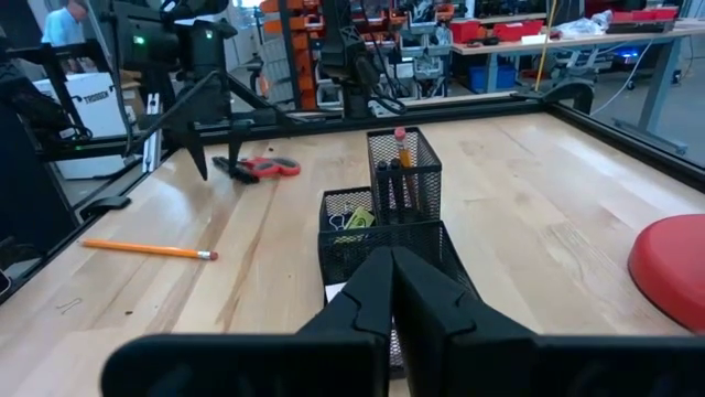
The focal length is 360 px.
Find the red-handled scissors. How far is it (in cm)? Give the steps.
Location: (266, 167)
Edge pixels: (246, 167), (300, 167)
Apparent size = 300 - 246 = 54 px
True size ≈ 8.4 cm
Depth = focal length · true size / apparent size = 360 · 8.4 / 54 = 56.0 cm
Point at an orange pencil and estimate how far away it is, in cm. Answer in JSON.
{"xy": [91, 243], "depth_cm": 39.9}
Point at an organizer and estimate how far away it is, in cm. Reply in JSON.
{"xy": [416, 208], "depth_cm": 28.7}
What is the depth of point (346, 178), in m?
0.50
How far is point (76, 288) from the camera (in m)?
0.34
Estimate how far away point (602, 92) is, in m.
3.13
